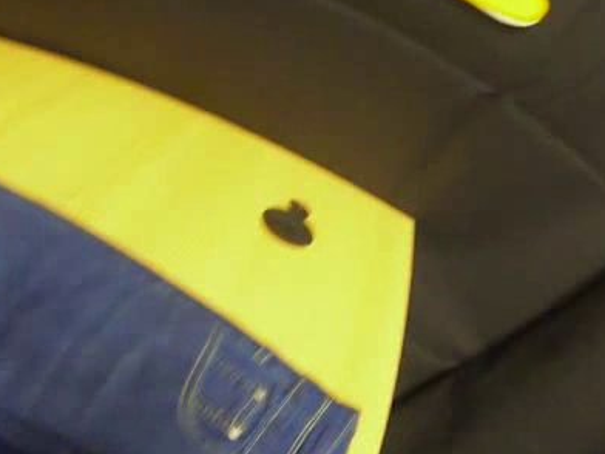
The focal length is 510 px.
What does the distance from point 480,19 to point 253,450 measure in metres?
0.440

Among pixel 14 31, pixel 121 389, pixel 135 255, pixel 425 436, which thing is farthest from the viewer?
pixel 425 436

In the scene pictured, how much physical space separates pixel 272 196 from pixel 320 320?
16.6 centimetres

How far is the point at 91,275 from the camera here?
306mm

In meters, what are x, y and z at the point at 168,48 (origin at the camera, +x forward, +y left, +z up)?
(0.492, 0.127, 0.223)

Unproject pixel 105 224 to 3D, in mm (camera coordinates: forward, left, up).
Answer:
(359, 150, 4)

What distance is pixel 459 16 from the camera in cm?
40.6

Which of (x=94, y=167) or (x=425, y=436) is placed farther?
(x=425, y=436)

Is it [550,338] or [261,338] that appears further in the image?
[550,338]

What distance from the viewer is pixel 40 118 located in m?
0.435

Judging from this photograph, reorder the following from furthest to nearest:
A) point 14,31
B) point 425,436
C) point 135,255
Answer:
point 425,436 > point 14,31 > point 135,255

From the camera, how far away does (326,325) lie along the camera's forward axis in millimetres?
393

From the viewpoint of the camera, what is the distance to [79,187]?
14.95 inches

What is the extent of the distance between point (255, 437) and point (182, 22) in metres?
0.438

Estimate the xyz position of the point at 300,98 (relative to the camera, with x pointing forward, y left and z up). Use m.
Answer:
(0.513, -0.005, 0.154)

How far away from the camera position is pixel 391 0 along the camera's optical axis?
1.352ft

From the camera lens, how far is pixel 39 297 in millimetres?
272

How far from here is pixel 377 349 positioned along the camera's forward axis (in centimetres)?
40.2

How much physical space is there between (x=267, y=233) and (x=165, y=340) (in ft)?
0.585

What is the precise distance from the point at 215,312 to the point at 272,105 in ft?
0.954

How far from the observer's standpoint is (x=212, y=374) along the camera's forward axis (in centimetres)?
29.2

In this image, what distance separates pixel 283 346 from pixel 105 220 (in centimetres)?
17.6
